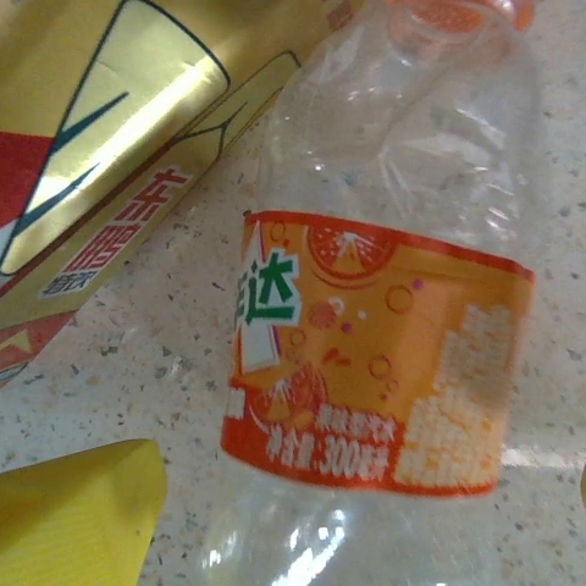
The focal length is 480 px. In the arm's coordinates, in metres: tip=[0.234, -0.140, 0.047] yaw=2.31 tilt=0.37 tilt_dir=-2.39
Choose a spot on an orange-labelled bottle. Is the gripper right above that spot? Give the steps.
Orange-labelled bottle: at (383, 368)
Going straight down, the gripper lands at: (371, 466)
Offset right in the image ≈ 0.002 m
Offset up in the image ≈ 0.025 m
Image right, in the arm's axes = (cos(yaw), sin(yaw)) = (cos(2.31), sin(2.31)) = (-0.674, 0.739)
Image up, in the arm's axes = (-sin(yaw), cos(yaw)) = (-0.739, -0.674)
Move = offset right * image right + offset up * image up = 0.002 * (-0.674, 0.739) + 0.025 * (-0.739, -0.674) = (-0.020, -0.015) m
Target = tip + move = (0.234, -0.140) + (-0.020, -0.015) = (0.214, -0.155) m
Distance to move = sqrt((-0.020)^2 + (-0.015)^2) = 0.025 m
Lined up (within 0.02 m)? 0.025 >= 0.02, so no
